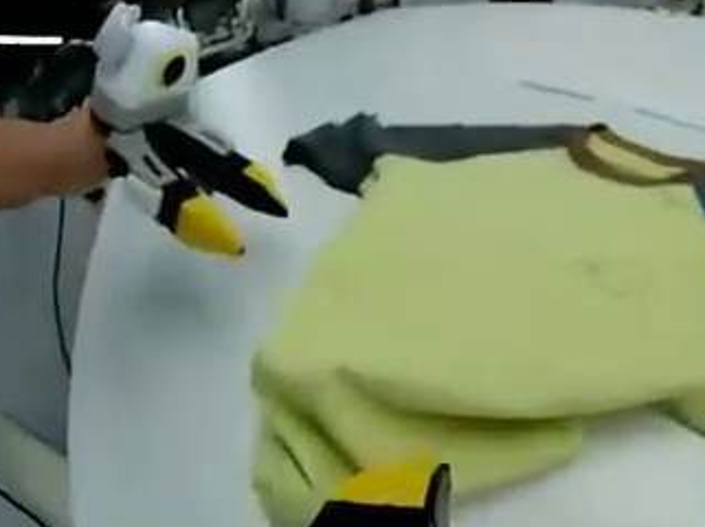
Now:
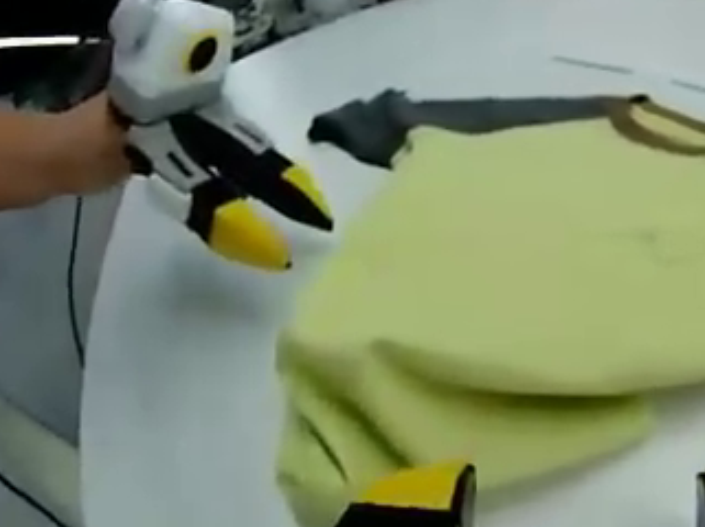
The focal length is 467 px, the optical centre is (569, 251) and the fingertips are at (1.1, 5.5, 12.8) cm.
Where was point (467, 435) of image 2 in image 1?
[417, 452]
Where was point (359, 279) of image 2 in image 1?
[326, 305]
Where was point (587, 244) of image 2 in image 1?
[535, 276]
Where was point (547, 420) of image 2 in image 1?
[486, 441]
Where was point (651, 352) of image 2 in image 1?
[581, 380]
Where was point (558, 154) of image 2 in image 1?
[517, 184]
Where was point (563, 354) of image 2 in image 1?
[500, 382]
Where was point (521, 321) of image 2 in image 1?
[466, 351]
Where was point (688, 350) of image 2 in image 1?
[624, 377]
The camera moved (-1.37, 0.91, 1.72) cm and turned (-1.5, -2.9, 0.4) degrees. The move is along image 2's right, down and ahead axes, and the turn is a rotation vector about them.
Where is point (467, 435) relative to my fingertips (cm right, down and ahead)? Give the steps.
Match in image 1: (417, 452)
Lens distortion: too large to triangulate
Depth ~ 13.3 cm
Right of the camera ~ -3.2 cm
Down from the camera ~ 5.6 cm
Offset = (right, down, depth) - fingertips = (-3.2, 5.6, 13.3) - (1.1, 5.5, 12.8) = (-4.3, 0.1, 0.5) cm
Between the fingers? maybe
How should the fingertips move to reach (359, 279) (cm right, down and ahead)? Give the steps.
Match in image 1: (326, 305)
Lens distortion: too large to triangulate
Depth ~ 15.7 cm
Right of the camera ~ -7.7 cm
Down from the camera ~ 1.0 cm
Offset = (right, down, depth) - fingertips = (-7.7, 1.0, 15.7) - (1.1, 5.5, 12.8) = (-8.8, -4.5, 2.9) cm
Between the fingers? no
